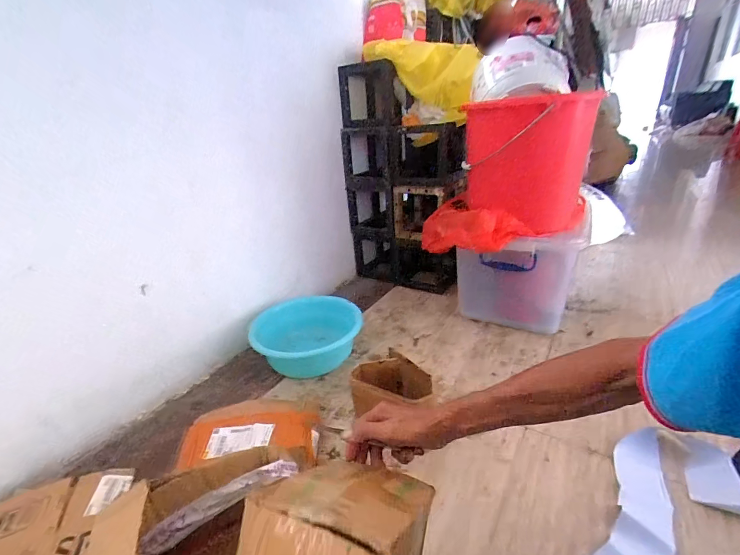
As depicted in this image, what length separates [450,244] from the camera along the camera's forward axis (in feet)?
3.440

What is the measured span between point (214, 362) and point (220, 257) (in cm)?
31.8

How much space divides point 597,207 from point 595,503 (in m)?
1.236

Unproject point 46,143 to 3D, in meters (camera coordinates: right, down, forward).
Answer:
(-0.595, -0.246, 0.657)

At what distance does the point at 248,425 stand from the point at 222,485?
19.1cm

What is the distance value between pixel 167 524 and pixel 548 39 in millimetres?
1978

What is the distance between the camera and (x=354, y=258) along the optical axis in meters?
1.460

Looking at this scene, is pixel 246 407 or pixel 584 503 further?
pixel 246 407

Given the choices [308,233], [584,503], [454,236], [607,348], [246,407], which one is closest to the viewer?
[607,348]

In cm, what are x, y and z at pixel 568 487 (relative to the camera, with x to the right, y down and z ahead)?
(36.3, 38.4, 65.5)

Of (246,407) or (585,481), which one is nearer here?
(585,481)

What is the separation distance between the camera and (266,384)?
3.170 ft

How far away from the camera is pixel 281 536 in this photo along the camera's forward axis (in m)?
0.264

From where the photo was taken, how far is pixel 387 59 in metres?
1.129

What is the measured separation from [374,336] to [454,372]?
0.900 feet

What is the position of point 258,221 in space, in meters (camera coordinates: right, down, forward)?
(-0.362, -0.183, 1.157)

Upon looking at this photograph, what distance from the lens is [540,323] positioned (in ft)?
3.602

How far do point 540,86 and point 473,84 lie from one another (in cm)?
19.3

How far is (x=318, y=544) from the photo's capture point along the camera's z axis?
0.841 ft

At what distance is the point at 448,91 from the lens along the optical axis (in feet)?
3.597

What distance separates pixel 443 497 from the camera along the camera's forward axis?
645 mm

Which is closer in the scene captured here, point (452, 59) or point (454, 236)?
point (454, 236)

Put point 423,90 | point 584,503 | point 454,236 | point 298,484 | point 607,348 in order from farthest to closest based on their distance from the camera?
point 423,90
point 454,236
point 584,503
point 607,348
point 298,484
